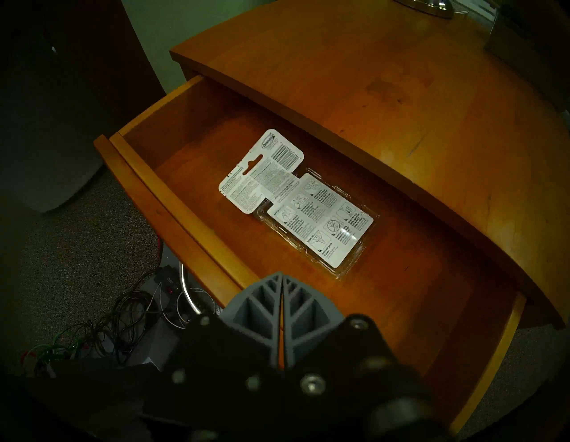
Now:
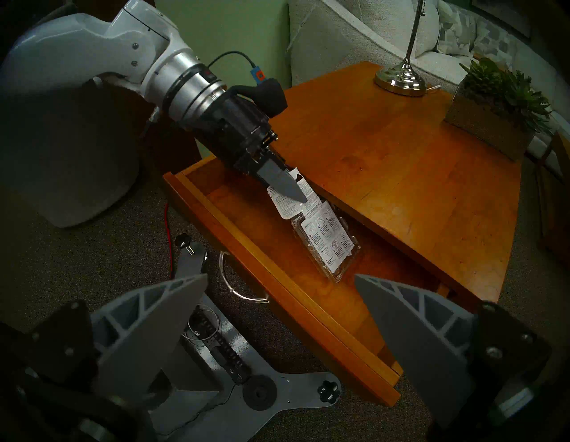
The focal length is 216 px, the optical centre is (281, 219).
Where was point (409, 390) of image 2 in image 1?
hidden
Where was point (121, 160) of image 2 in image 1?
[91, 128]
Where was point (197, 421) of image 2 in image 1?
hidden
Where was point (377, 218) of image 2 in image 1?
[439, 188]
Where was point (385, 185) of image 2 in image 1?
[441, 129]
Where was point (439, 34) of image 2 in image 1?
out of view
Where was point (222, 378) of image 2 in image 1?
hidden
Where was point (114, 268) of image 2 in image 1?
[100, 250]
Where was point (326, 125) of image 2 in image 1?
[334, 39]
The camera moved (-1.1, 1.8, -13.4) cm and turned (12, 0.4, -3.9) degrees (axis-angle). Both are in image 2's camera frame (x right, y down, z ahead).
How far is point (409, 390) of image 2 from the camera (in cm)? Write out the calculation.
Same point in image 1: hidden, so can't triangulate
Depth ~ 61.3 cm
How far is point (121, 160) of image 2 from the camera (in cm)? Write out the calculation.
Same point in image 1: (91, 128)
Lens distortion: too large to triangulate
Depth ~ 102.1 cm
